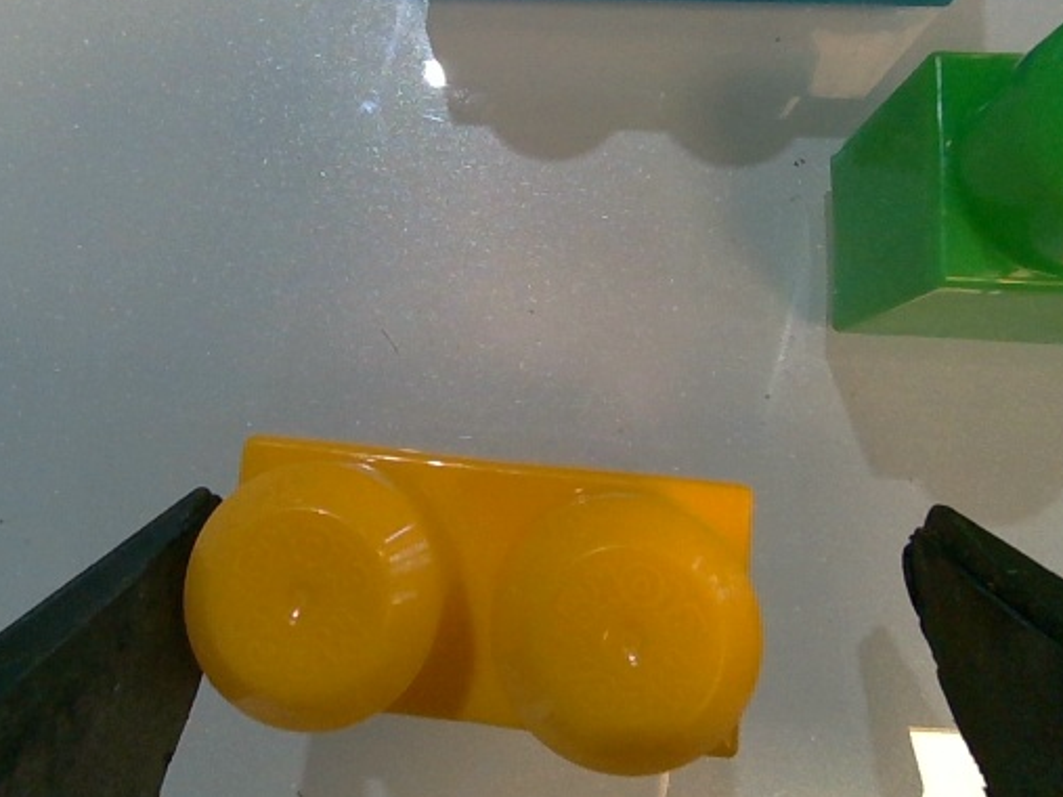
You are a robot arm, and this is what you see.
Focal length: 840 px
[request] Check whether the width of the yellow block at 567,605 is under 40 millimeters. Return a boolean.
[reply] true
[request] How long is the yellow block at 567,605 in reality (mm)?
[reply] Roughly 54 millimeters at its longest.
